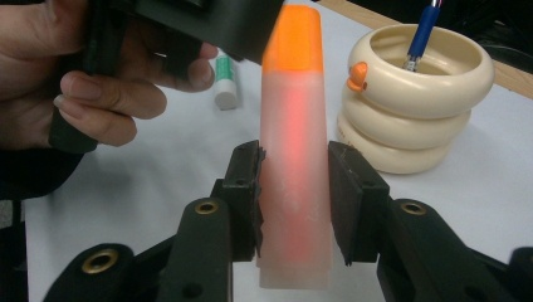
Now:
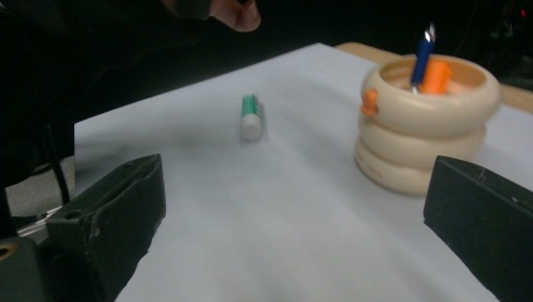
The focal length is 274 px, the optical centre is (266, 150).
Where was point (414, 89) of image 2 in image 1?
[406, 65]
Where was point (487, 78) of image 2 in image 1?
[482, 57]
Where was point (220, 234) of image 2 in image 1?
hidden
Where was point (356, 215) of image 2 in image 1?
hidden
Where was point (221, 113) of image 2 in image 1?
hidden
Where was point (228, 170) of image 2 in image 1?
[200, 142]
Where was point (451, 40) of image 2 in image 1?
out of view
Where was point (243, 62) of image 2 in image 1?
hidden
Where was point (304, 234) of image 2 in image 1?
hidden
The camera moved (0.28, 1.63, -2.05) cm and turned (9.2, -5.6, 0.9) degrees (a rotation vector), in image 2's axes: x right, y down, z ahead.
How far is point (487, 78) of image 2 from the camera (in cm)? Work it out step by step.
In image 1: (482, 57)
Lens distortion: small
Without the rotation = (482, 57) rotated by (-9.2, 5.6, -0.9) degrees = (517, 95)
Disparity in x = 517 - 487 = 30 px
Pixels from centre = 517 - 266 = 251 px
Depth = (focal length × move right - pixels from centre × move ahead) / disparity = (274 × 0.28 - 251 × (-2.05)) / 30 = (76.72 - (-514.55)) / 30 = 591.27 / 30 = 19.7 cm
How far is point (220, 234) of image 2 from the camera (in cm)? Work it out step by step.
In image 1: hidden, so can't triangulate
Depth by eye ≈ 24.3 cm
